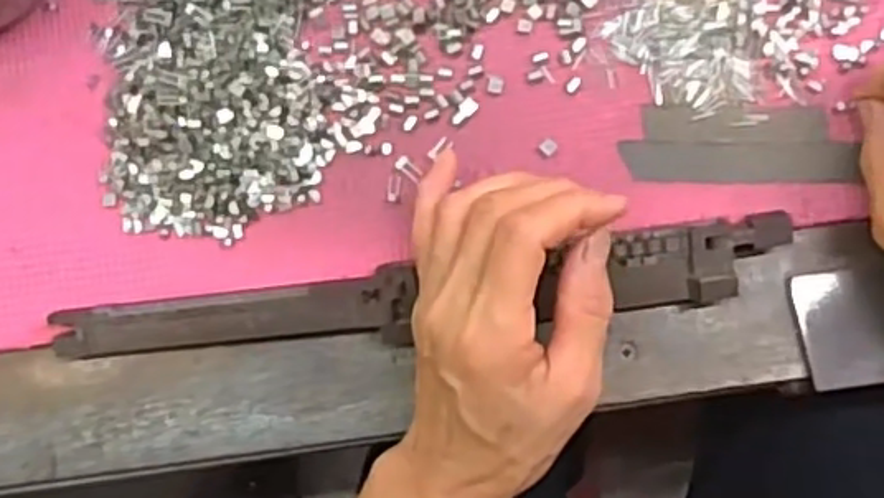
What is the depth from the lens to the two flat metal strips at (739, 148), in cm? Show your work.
Opposite edges: (617, 143), (859, 146)
Physical size parallel to the image plane ≈ 10.5 cm
Size in pixels = √((859 - 617)² + (146 - 143)²) = 242 px
Focal length ≈ 940 px
Distance = focal length × physical size / size in pixels = 940 × 10.5 / 242 = 40.8 cm
